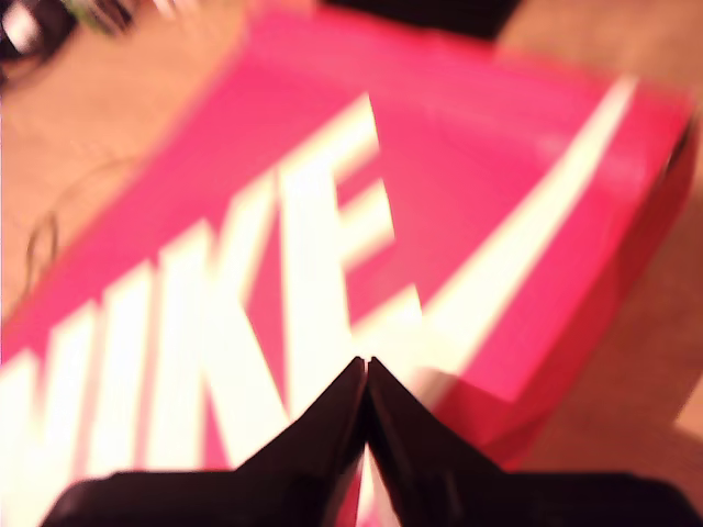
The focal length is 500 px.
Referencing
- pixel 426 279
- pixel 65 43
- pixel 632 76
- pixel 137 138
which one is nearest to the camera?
pixel 426 279

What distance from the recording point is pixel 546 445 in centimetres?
24.0

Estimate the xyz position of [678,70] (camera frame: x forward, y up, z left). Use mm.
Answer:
(296, 114, -189)

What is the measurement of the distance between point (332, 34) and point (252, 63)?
0.05 metres

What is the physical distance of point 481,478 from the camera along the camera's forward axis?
0.06 meters

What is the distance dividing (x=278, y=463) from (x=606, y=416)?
0.20 m

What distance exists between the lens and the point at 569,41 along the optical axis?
336 millimetres

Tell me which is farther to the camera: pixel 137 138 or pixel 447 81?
pixel 137 138

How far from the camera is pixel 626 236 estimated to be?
0.17 meters

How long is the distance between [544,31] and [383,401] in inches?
13.18

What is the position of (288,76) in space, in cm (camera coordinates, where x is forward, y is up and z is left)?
(26.1, 9.8, 3.6)

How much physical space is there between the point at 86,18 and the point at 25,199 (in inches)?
9.15

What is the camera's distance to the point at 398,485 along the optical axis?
0.08 m

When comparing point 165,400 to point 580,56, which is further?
point 580,56

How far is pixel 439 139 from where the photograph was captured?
20.6 cm

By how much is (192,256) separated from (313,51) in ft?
0.40

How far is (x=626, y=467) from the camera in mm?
223

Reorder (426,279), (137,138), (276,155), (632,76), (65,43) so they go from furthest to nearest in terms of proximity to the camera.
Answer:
(65,43), (137,138), (632,76), (276,155), (426,279)

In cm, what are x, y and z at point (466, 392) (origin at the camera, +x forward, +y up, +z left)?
(16.2, -4.2, -3.5)

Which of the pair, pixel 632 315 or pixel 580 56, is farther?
pixel 580 56

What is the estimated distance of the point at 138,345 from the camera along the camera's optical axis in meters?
0.23

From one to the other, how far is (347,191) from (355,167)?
0.040 ft

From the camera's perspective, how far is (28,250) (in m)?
0.50
